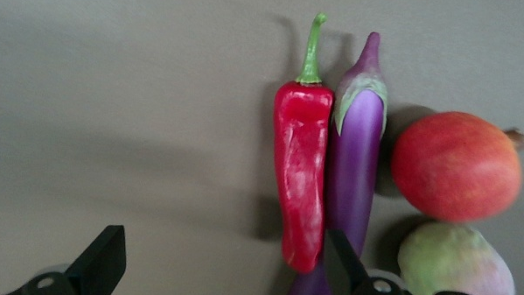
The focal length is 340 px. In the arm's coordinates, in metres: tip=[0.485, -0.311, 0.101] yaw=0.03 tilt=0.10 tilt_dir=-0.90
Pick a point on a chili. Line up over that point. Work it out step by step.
Chili: pixel (302, 169)
Going straight down, the gripper lands at: (225, 176)
Offset right in the picture ≈ 0.053 m
Offset up in the picture ≈ 0.015 m
Picture right, in the arm's axes = (cos(yaw), sin(yaw)) = (cos(0.03), sin(0.03)) = (1.000, 0.030)
Picture up, in the arm's axes = (-sin(yaw), cos(yaw)) = (-0.030, 1.000)
Move = offset right × picture right + offset up × picture up = 0.053 × (1.000, 0.030) + 0.015 × (-0.030, 1.000) = (0.053, 0.017) m
Goal = tip + move = (0.485, -0.311) + (0.053, 0.017) = (0.538, -0.294) m
Length of the move = √(0.053² + 0.017²) = 0.056 m
Lined up before the move (within 0.02 m)? 0.056 ≥ 0.02, so no
